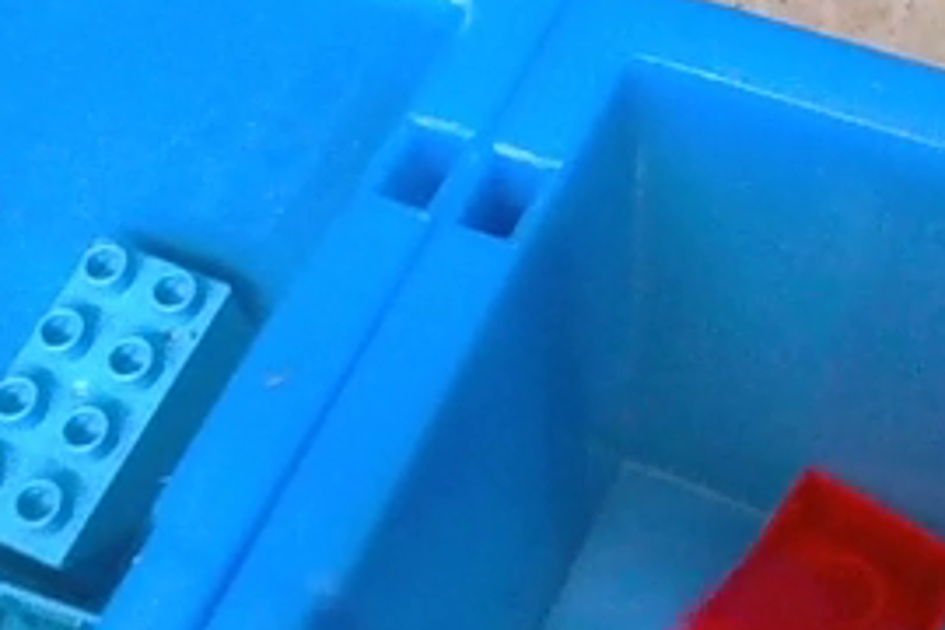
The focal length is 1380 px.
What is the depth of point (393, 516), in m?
0.149
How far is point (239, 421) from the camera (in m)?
0.151
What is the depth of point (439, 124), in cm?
16.6
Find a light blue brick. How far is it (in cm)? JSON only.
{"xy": [68, 453], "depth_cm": 25.3}
